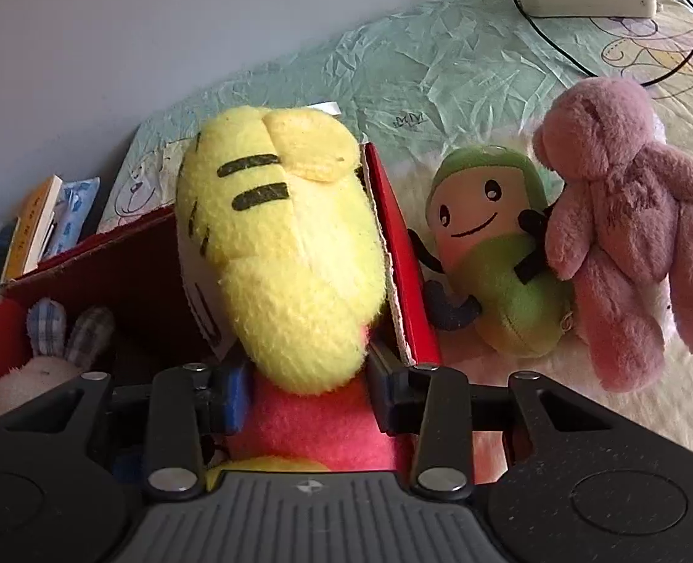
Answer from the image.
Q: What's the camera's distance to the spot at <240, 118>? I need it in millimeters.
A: 135 millimeters
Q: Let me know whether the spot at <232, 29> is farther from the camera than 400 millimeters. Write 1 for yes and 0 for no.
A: 1
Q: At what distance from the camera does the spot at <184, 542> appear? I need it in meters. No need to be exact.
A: 0.05 meters
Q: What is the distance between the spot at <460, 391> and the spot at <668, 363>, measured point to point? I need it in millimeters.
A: 213 millimeters
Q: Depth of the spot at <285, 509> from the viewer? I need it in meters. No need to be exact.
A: 0.05 meters
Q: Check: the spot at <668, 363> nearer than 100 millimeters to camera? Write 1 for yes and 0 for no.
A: 0
